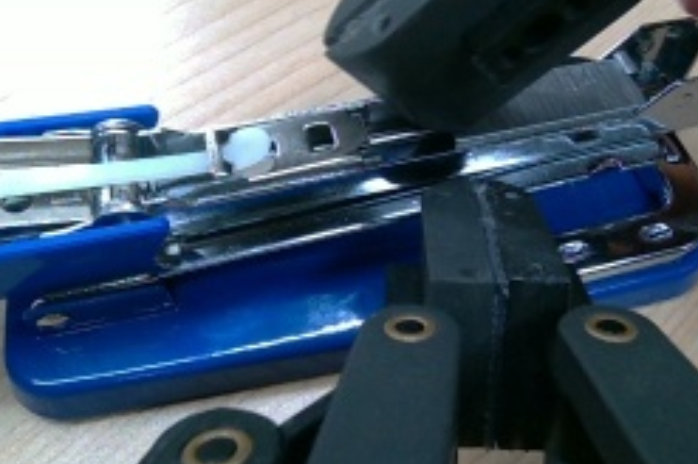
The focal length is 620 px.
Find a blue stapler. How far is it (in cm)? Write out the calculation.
Position in the image: (182, 253)
Edges: (260, 124), (296, 376)
Size in the image = √((296 − 260)² + (376 − 124)²) = 255 px
True size ≈ 4.3 cm
Depth = focal length × true size ÷ size in the image = 620 × 4.3 ÷ 255 = 10.5 cm
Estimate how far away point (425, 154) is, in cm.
9.9
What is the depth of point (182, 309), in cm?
10.4
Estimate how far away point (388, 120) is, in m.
0.103
